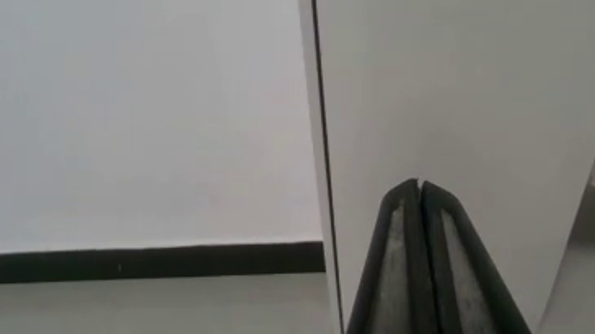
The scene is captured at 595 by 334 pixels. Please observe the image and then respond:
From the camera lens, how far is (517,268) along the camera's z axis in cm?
54.5

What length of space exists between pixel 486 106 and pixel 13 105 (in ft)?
2.123

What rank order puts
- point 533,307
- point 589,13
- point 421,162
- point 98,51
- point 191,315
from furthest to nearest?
1. point 191,315
2. point 98,51
3. point 533,307
4. point 421,162
5. point 589,13

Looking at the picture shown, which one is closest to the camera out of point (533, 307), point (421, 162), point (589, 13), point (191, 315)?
point (589, 13)

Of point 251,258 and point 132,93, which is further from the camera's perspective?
point 251,258

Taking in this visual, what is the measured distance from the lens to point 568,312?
2.181 feet

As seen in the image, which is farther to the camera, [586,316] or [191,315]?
[191,315]

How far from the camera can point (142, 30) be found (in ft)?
2.367

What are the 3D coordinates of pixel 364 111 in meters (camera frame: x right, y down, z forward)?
(0.055, -0.044, 0.439)

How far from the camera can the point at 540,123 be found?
0.441 m

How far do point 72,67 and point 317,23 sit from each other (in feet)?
1.545

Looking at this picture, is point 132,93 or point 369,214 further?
point 132,93

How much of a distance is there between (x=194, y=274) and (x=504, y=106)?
0.667 m

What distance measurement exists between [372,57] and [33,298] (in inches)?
31.97

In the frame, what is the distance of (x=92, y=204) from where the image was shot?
0.894 m

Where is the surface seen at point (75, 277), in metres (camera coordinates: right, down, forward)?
(-0.376, 0.194, 0.974)

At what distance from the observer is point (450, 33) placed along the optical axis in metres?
0.398

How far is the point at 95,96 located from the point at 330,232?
17.02 inches

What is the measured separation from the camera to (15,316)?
94.6 centimetres

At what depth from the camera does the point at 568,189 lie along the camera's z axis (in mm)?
482

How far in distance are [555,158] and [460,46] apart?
5.83 inches

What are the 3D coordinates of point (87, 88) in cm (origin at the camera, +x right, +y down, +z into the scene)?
(-27.4, -10.1, 77.5)

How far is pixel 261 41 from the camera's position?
0.716 m
